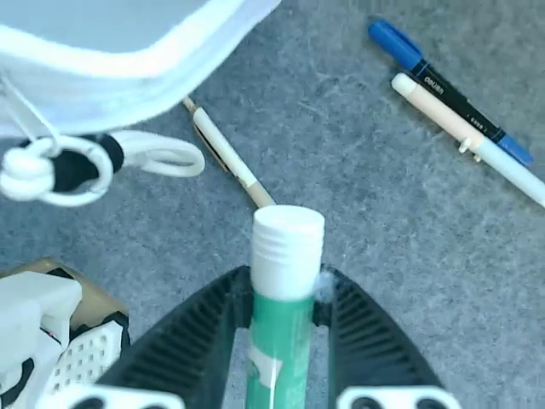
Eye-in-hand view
Distance of the surface at <84, 211> from the lens?
Roughly 0.278m.

Distance of the surface at <444, 53> from the lens?
Roughly 0.259m.

Distance of the surface at <74, 216> from the lens?
Roughly 0.278m.

Distance of the surface at <328, 34> from the lens?
Roughly 0.263m.

Distance of the surface at <281, 34> from the lens?
Roughly 0.264m.

Distance of the surface at <198, 229> from the lens?
Roughly 0.275m.

